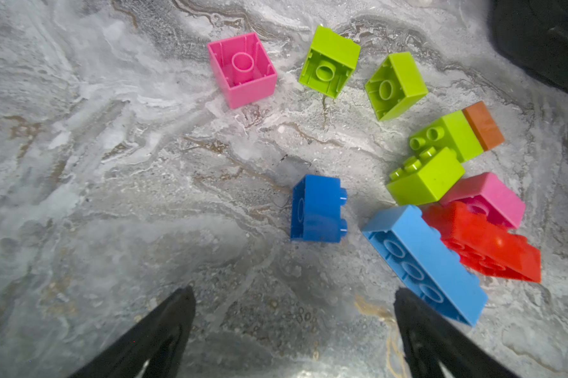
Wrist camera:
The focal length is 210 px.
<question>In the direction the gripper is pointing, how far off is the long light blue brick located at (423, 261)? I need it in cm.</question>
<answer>2.1 cm</answer>
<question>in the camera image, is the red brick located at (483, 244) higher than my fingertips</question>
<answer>yes</answer>
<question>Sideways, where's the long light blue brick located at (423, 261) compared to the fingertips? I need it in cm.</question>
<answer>6.9 cm right</answer>
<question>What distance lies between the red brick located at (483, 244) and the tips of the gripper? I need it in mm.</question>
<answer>116 mm</answer>
